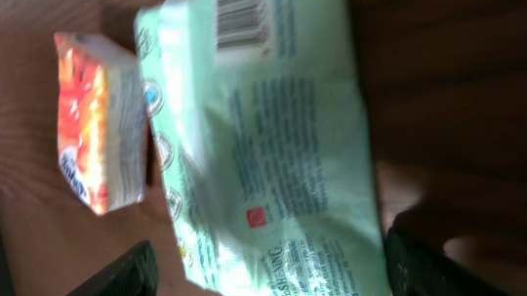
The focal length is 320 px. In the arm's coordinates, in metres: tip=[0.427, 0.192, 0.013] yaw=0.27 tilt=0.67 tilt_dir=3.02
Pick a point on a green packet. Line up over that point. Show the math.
Green packet: at (259, 114)
Going straight down, the gripper lands at: (262, 262)
Error right in the image ≈ -0.001 m
Error up in the image ≈ 0.045 m
Image right, in the arm's axes = (cos(yaw), sin(yaw)) = (cos(0.27), sin(0.27)) = (0.964, 0.267)
Image up, in the arm's axes = (-sin(yaw), cos(yaw)) = (-0.267, 0.964)
Move = error right × image right + error up × image up = -0.001 × (0.964, 0.267) + 0.045 × (-0.267, 0.964) = (-0.013, 0.043) m
New position = tip + move = (0.427, 0.192) + (-0.013, 0.043) = (0.414, 0.235) m
Distance to move = √((-0.013)² + 0.043²) = 0.045 m
Lined up before moving (within 0.02 m)? 0.045 ≥ 0.02, so no
